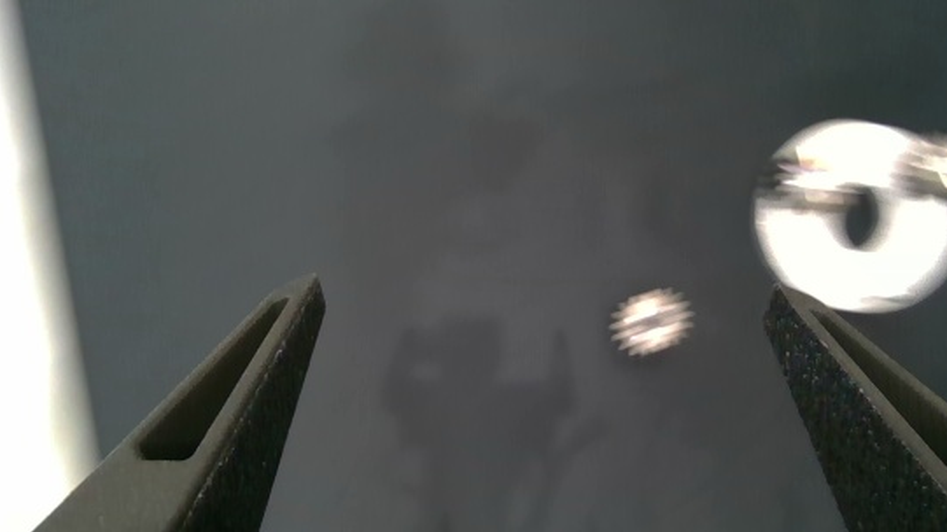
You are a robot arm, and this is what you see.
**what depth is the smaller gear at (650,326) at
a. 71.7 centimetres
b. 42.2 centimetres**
b. 42.2 centimetres

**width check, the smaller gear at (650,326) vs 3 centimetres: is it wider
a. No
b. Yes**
b. Yes

